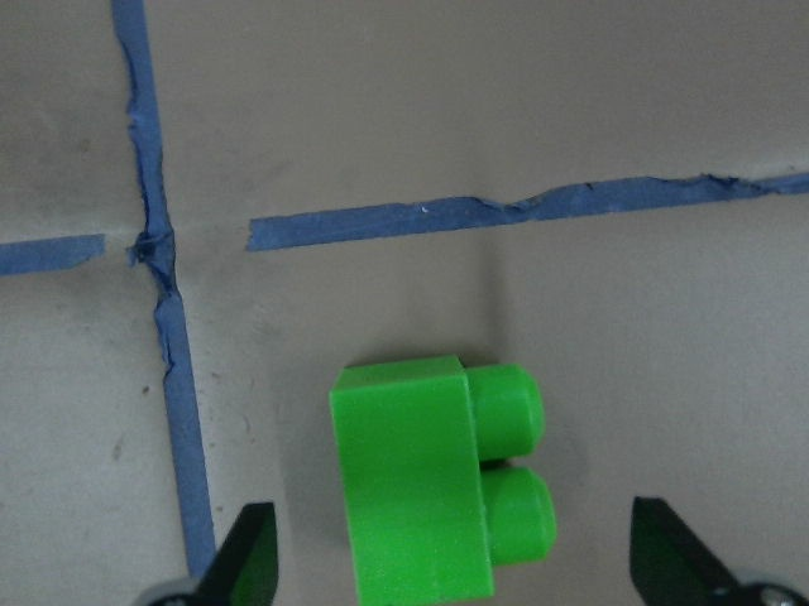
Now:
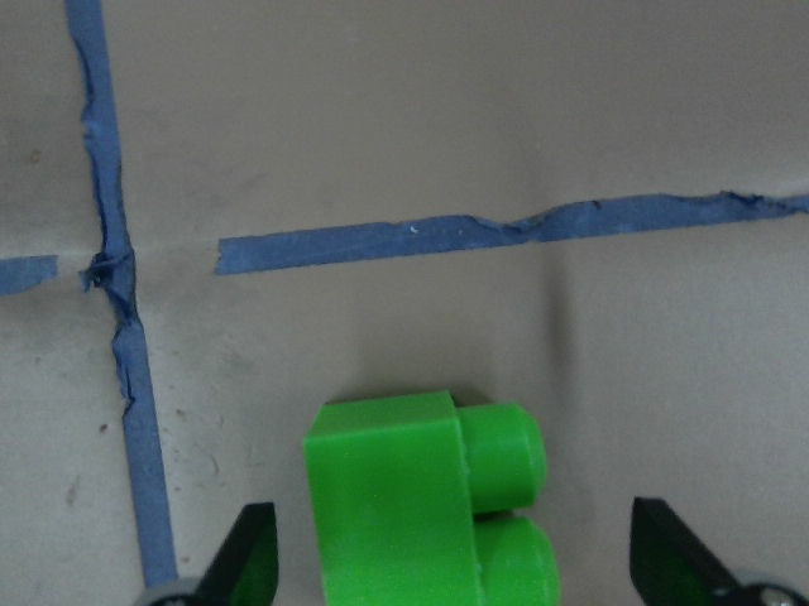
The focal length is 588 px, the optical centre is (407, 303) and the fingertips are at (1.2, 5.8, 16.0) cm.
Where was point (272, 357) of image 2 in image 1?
[298, 326]
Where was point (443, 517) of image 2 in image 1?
[452, 462]
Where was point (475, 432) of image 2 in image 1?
[481, 388]
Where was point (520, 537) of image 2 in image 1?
[520, 483]
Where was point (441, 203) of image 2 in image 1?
[449, 186]
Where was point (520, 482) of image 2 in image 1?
[520, 433]
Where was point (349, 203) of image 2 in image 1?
[366, 187]
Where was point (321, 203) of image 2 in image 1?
[341, 187]
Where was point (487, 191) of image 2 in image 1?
[490, 175]
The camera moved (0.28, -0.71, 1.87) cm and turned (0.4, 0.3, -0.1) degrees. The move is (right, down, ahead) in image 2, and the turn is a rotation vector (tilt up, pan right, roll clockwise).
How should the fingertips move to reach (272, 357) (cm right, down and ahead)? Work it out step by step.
Same point in image 1: (298, 326)
Lens distortion: small
With the camera's turn undone = (298, 326) rotated by (-0.4, -0.3, 0.1) degrees = (295, 330)
Shift in y = 330 - 357 = -27 px
Pixels from centre = 330 - 303 = 27 px
Depth = (focal length × move down - pixels from centre × move ahead) / shift = (588 × (-0.71) - 27 × 1.87) / (-27) = (-417.48 - 50.49) / (-27) = -467.97 / (-27) = 17.3 cm
Right of the camera = (x - centre x) × depth / focal length = (272 - 407) × 17.3 / 588 = -4.0 cm
Down from the camera = (y - centre y) × depth / focal length = (357 - 303) × 17.3 / 588 = 1.6 cm
Offset = (right, down, depth) - fingertips = (-4.0, 1.6, 17.3) - (1.2, 5.8, 16.0) = (-5.2, -4.2, 1.3) cm
Between the fingers? no
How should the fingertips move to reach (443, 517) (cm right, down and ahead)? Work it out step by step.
Same point in image 1: (452, 462)
Lens distortion: small
With the camera's turn undone = (452, 462) rotated by (-0.4, -0.3, 0.1) degrees = (449, 466)
Shift in y = 466 - 517 = -51 px
Pixels from centre = 466 - 303 = 163 px
Depth = (focal length × move down - pixels from centre × move ahead) / shift = (588 × (-0.71) - 163 × 1.87) / (-51) = (-417.48 - 304.81) / (-51) = -722.29 / (-51) = 14.2 cm
Right of the camera = (x - centre x) × depth / focal length = (443 - 407) × 14.2 / 588 = 0.9 cm
Down from the camera = (y - centre y) × depth / focal length = (517 - 303) × 14.2 / 588 = 5.2 cm
Offset = (right, down, depth) - fingertips = (0.9, 5.2, 14.2) - (1.2, 5.8, 16.0) = (-0.3, -0.6, -1.8) cm
Between the fingers? yes
